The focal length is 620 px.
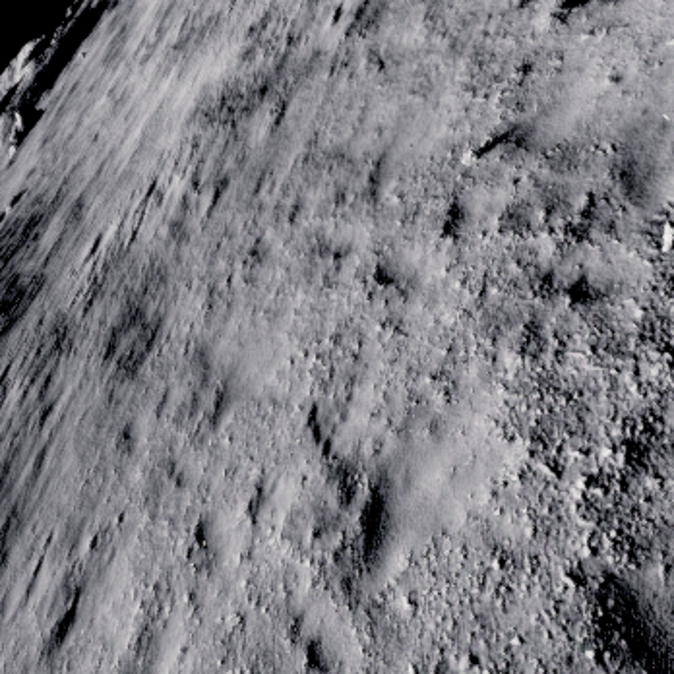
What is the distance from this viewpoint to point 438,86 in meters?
10.4

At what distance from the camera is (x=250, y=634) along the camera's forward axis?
613 centimetres

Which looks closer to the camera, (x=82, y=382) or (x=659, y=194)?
(x=659, y=194)

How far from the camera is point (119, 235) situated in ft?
65.3

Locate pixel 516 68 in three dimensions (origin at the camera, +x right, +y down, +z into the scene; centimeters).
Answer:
(219, -334, 916)

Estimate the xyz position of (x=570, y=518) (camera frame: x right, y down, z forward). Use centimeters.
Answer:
(174, 140, 488)

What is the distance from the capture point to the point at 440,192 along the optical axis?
867 cm

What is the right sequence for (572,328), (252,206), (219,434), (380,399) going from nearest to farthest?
(572,328)
(380,399)
(219,434)
(252,206)

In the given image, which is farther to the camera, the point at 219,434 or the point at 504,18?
the point at 504,18

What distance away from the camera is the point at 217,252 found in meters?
13.0

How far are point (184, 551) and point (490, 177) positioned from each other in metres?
6.00

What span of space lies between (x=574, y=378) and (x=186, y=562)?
5.05m

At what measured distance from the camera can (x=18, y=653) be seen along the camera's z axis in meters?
9.01

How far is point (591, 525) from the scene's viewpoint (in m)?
4.74

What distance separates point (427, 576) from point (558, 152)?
4836 millimetres

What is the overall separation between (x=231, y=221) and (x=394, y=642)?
33.1ft

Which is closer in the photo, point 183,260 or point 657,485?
point 657,485

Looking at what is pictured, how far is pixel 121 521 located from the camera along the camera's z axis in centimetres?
933

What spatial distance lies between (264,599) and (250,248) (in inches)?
283

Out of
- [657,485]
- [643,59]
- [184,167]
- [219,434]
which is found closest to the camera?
[657,485]

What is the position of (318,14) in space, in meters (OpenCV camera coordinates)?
(-0.64, -7.81, 17.01)

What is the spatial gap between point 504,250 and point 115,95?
4540 centimetres

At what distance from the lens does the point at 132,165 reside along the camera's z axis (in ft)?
80.9
